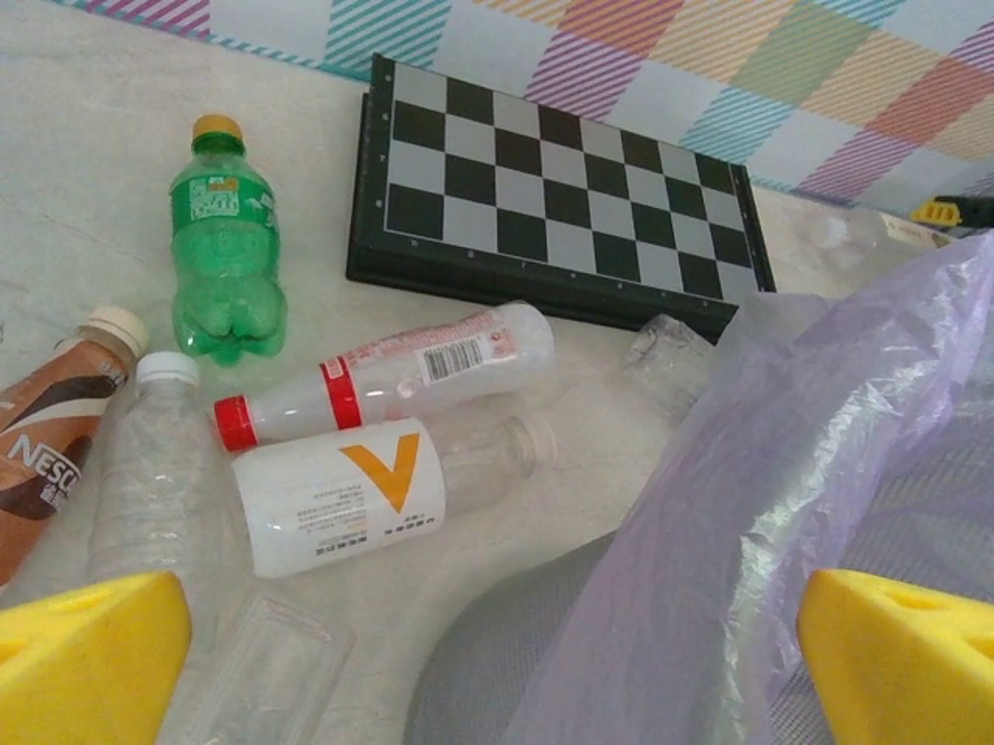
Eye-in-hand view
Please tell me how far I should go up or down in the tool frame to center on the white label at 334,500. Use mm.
Go 112 mm down.

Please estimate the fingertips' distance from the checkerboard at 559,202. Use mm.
I estimate 418 mm.

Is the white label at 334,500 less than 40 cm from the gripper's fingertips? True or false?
true

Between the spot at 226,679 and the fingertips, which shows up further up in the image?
The fingertips are further up in the image.

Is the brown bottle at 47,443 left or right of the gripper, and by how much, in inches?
8.0 in to the left, approximately.

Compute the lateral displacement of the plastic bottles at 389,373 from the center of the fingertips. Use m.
About 0.057 m to the left, I think.

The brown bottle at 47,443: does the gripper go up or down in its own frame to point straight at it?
It's down.

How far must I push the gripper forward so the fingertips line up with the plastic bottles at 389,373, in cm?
Around 24.7 cm forward.

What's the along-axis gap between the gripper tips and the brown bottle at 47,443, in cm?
Around 16.8 cm forward.

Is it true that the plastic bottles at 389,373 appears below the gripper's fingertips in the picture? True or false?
False.

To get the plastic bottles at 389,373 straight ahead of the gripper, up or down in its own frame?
Go down.

